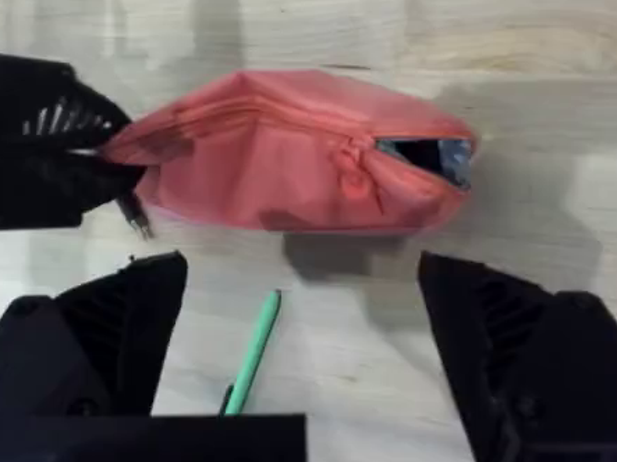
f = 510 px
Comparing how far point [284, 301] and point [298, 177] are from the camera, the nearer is point [298, 177].
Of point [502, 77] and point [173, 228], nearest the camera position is point [502, 77].
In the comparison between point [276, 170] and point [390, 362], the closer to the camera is point [276, 170].
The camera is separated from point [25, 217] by 10 inches.
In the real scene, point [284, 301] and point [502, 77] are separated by 8 inches, point to point.
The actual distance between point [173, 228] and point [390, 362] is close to 7 inches.
